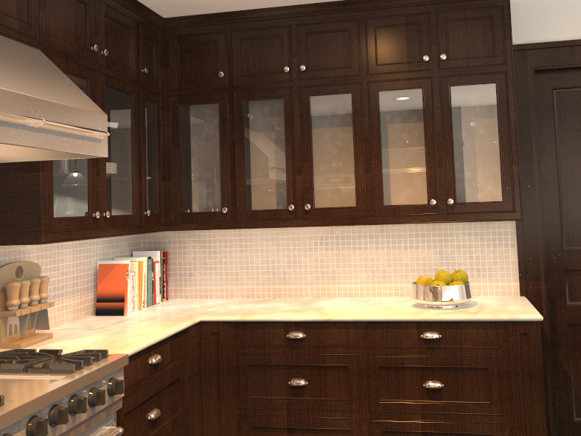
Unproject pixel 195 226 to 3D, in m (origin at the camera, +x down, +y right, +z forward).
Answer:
(0.05, -0.55, 3.78)

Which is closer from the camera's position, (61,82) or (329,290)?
(61,82)

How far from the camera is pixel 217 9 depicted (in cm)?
365

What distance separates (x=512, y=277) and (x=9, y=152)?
266cm

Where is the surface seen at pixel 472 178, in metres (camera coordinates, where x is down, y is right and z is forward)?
(-0.21, 0.96, 3.42)

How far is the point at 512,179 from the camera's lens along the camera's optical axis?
3369mm

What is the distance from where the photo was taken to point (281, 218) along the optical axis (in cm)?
366

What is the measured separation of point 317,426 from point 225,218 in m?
1.21

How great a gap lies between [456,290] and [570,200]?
0.98 metres

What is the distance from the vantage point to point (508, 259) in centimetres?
367

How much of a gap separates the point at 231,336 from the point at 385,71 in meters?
1.63

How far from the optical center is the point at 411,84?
3.47m

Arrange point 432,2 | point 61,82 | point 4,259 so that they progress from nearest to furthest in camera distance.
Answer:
point 61,82
point 4,259
point 432,2

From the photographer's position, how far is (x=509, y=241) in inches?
144

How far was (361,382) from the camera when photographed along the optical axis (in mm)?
3272

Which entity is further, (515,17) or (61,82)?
(515,17)

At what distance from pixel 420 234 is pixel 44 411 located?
7.63 feet

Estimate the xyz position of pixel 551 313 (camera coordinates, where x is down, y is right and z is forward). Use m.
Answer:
(0.54, 1.48, 3.70)

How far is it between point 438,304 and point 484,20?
59.8 inches

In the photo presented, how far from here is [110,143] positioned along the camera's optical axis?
126 inches

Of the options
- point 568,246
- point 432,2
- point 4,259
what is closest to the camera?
point 4,259

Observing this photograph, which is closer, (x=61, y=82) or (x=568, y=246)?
(x=61, y=82)

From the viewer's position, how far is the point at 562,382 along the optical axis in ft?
12.1
